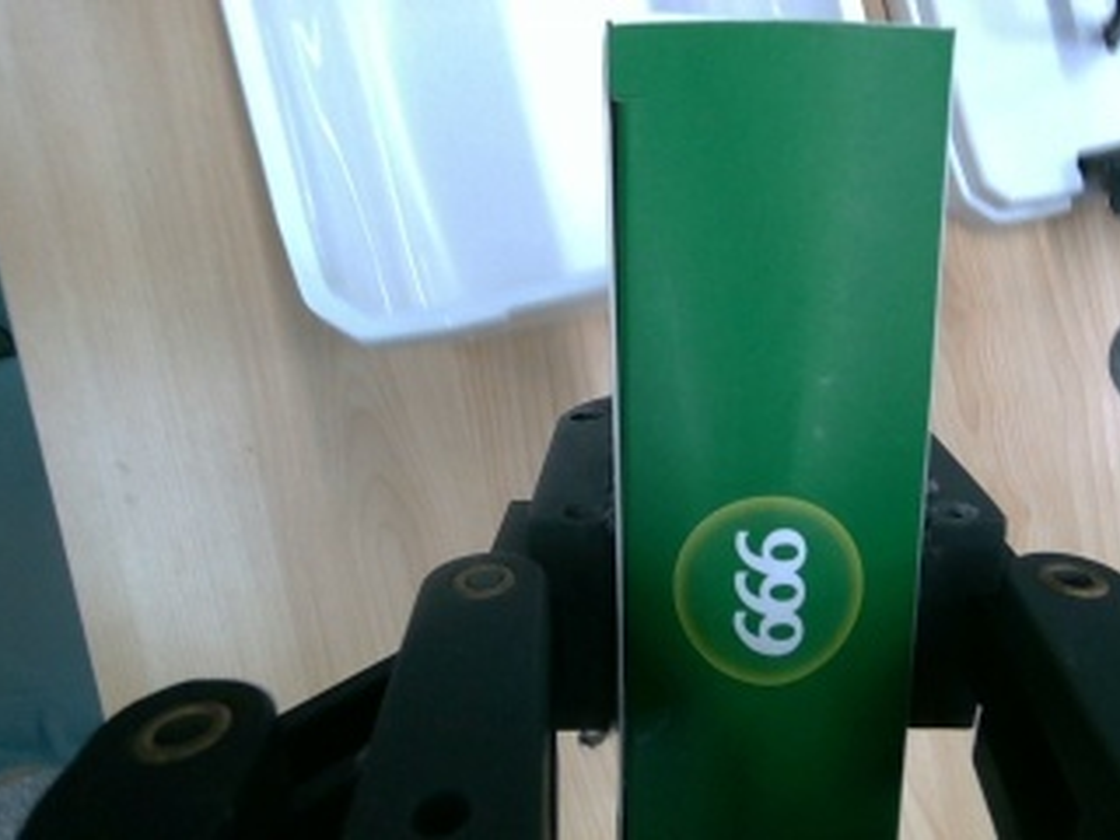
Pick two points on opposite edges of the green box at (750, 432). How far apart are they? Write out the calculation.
True size ~ 2.8 cm
Endpoints: (617, 432), (925, 432)
Size in pixels = 925 - 617 = 308 px
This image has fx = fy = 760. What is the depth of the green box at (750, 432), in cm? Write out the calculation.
Depth = focal length * true size / size in pixels = 760 * 2.8 / 308 = 6.9 cm
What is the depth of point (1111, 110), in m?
0.354
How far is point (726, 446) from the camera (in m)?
0.070
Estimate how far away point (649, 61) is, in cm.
6.3
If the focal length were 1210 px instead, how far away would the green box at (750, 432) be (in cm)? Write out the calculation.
Depth = focal length * true size / size in pixels = 1210 * 2.8 / 308 = 11.0 cm
